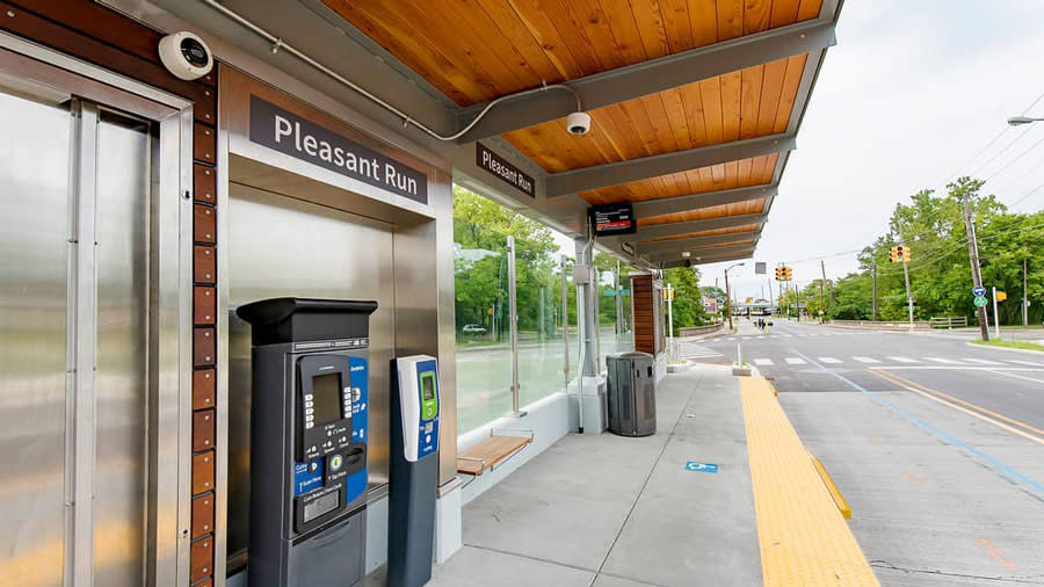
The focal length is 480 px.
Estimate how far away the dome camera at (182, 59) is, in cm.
182.1
